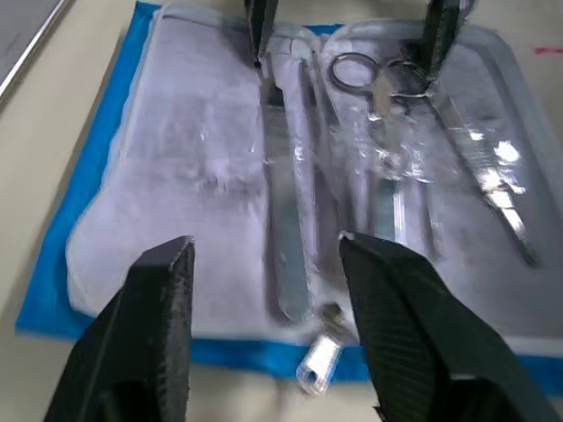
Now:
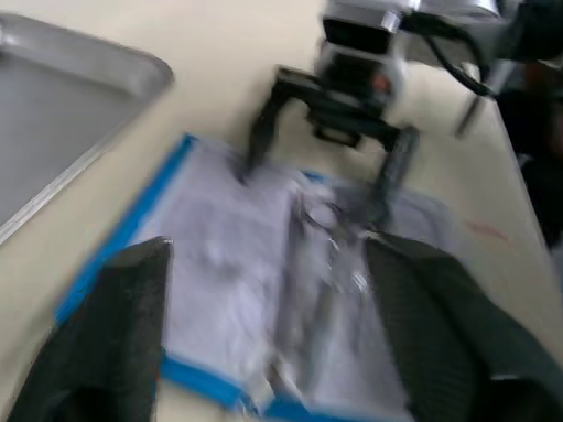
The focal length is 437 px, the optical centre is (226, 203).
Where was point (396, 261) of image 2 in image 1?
on the gripper
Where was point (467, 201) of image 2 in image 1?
[532, 18]
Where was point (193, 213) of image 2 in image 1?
[177, 116]
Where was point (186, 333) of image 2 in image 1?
[206, 288]
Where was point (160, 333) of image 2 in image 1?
on the gripper
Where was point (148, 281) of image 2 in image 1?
on the gripper
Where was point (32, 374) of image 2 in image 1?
on the gripper
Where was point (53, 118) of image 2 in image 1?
out of view
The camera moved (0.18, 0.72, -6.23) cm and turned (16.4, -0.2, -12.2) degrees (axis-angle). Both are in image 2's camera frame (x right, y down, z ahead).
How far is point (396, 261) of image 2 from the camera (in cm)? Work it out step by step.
In image 1: it moves with the camera, so can't triangulate
Depth ≈ 8.3 cm
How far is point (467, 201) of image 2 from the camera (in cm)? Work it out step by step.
In image 1: (532, 18)
Lens distortion: small
Corrected for the turn = (532, 18) rotated by (-16.4, 0.2, 12.2) degrees = (535, 215)
Disparity in x = 535 − 467 = 68 px
Pixels from centre = 535 − 226 = 309 px
Depth = (focal length × move right − pixels from centre × move ahead) / disparity = (437 × 0.18 − 309 × (-6.23)) / 68 = (78.66 − (-1925.07)) / 68 = 2003.73 / 68 = 29.5 cm
